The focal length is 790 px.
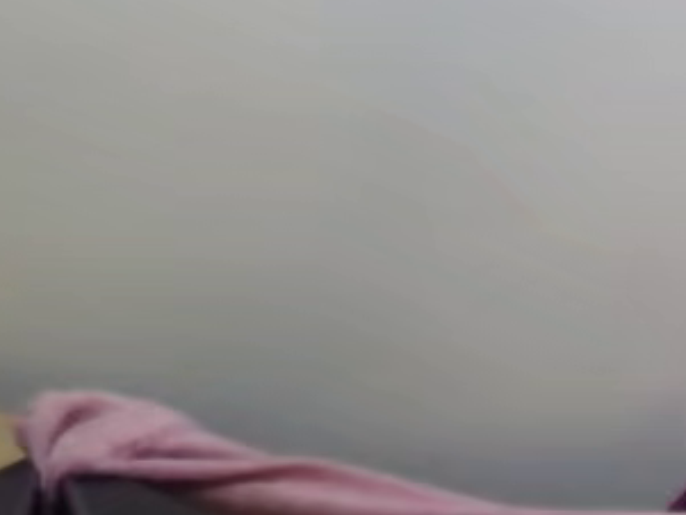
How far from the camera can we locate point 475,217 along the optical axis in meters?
0.749

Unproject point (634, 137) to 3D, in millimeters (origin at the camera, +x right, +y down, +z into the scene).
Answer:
(307, -117, 763)

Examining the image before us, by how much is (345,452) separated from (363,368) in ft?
0.323

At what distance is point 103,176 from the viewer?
25.65 inches

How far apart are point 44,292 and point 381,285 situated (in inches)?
12.43

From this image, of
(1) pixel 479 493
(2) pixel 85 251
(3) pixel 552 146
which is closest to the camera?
(2) pixel 85 251

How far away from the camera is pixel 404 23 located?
0.668 metres

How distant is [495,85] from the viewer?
70.8 centimetres

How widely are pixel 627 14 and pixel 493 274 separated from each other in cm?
28.8

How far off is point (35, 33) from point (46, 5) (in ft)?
0.083

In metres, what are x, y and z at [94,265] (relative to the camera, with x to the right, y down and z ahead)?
(-0.221, 0.007, 0.677)

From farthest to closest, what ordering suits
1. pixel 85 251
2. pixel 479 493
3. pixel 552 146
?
pixel 479 493
pixel 552 146
pixel 85 251

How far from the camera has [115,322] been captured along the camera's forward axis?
70.1cm

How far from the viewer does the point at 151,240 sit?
68.2 cm

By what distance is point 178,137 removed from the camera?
2.153ft

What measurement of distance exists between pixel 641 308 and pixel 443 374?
0.246 meters

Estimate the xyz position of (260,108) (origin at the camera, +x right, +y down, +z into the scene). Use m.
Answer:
(-0.067, -0.127, 0.664)

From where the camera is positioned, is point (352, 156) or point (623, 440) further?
point (623, 440)

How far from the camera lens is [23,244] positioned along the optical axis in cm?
65.5

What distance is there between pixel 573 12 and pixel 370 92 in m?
0.219

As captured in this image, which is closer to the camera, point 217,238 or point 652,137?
point 217,238

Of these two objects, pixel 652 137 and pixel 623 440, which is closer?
pixel 652 137

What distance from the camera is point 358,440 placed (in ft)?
2.649
